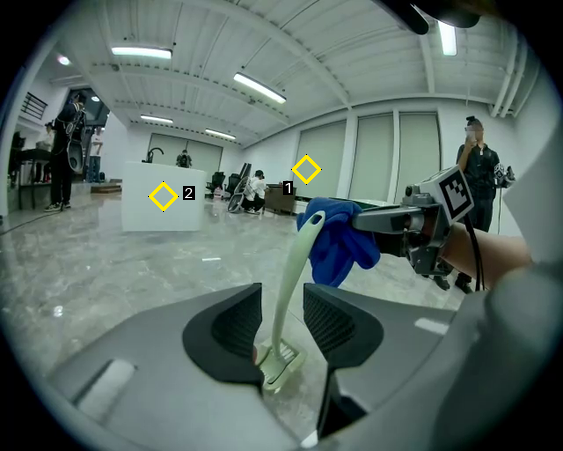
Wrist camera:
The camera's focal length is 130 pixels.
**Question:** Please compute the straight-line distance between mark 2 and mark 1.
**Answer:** Best guess: 10.7 feet.

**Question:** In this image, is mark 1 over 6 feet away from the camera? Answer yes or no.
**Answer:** Yes

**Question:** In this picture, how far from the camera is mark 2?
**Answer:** It's about 2.8 feet away.

